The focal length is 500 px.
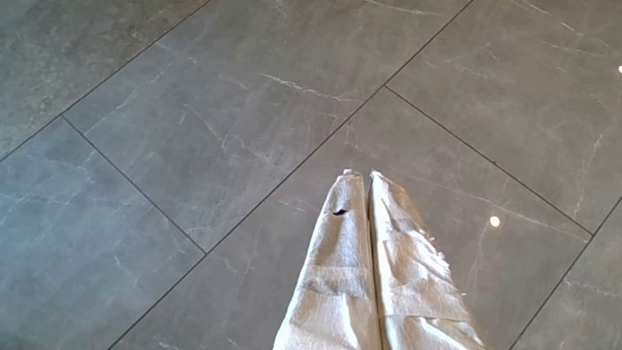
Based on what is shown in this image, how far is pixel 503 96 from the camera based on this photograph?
0.855 metres

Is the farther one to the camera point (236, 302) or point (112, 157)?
point (112, 157)

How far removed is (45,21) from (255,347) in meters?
0.739

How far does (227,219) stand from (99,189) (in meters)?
0.215

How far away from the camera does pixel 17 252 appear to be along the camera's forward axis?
744mm

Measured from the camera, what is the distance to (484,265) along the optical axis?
0.715 meters

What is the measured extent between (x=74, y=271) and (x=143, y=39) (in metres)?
0.444

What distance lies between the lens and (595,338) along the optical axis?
2.170 ft

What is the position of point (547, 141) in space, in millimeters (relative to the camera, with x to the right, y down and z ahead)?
(389, -55, 811)

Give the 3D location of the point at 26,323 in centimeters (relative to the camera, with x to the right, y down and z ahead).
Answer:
(-40.7, 21.2, 69.3)

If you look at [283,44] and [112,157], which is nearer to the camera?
[112,157]

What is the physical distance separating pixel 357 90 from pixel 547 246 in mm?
398

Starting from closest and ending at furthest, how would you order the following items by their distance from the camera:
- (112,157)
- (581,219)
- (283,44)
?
1. (581,219)
2. (112,157)
3. (283,44)

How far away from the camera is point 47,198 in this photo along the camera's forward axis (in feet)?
2.581

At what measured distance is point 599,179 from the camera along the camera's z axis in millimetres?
776

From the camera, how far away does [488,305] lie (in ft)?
2.254

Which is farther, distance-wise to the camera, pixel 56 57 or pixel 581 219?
pixel 56 57

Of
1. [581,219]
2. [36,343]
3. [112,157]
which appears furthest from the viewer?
[112,157]

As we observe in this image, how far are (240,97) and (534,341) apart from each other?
1.966ft

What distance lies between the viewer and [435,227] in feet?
2.446

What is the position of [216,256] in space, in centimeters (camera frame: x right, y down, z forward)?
(-14.1, 12.2, 73.2)

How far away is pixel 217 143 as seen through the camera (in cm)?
82.5

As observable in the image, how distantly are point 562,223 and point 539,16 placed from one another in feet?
1.374
